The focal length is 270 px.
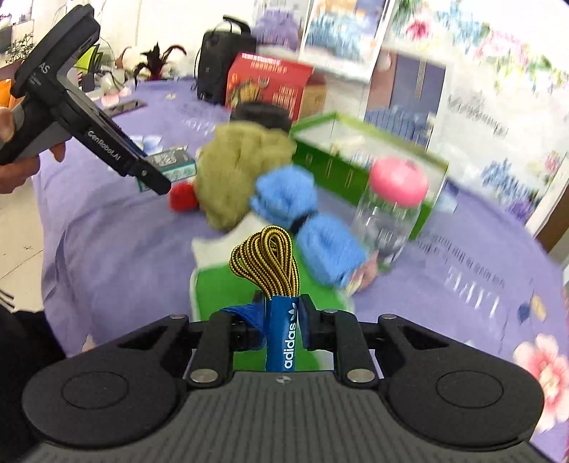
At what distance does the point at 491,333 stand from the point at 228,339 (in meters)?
0.356

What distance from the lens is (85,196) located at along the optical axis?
31.2 centimetres

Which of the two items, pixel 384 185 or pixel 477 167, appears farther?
pixel 477 167

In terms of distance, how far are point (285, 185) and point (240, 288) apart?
0.354 feet

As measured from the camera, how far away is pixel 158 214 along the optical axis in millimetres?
319

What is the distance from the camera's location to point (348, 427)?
0.131 ft

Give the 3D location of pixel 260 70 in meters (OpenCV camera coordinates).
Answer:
(-0.059, -0.393, 0.567)

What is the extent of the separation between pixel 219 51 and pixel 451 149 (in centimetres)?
63.0

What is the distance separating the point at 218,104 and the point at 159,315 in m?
0.633

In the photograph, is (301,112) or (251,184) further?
(301,112)

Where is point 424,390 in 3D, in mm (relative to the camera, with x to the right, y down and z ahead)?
(32, 36, 46)

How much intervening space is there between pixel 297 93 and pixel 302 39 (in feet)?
0.664

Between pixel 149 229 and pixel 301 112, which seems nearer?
pixel 149 229

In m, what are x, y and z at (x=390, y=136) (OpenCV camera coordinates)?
(0.225, -0.200, 0.509)

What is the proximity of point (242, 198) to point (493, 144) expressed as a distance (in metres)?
0.530

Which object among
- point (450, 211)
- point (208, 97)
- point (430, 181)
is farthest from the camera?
point (208, 97)

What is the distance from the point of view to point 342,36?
0.506 meters

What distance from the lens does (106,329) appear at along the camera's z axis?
0.195 m

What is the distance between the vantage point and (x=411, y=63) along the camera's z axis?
0.438 metres

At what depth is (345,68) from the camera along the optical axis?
53.8cm

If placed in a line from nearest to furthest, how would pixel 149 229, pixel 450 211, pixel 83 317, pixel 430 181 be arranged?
1. pixel 83 317
2. pixel 149 229
3. pixel 450 211
4. pixel 430 181

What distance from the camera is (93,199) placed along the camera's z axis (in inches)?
12.19

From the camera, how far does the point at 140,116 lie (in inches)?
22.26
